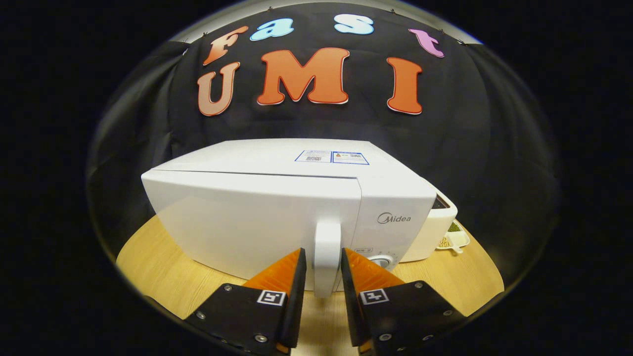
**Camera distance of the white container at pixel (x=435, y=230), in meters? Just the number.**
0.231

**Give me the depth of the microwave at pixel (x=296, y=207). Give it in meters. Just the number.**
0.124

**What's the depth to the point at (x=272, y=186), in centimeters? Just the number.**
12.2

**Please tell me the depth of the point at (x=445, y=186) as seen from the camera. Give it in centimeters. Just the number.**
60.7

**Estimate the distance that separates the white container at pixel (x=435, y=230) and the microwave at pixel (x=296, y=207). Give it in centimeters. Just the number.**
26.1

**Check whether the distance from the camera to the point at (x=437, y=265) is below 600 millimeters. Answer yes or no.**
Yes.

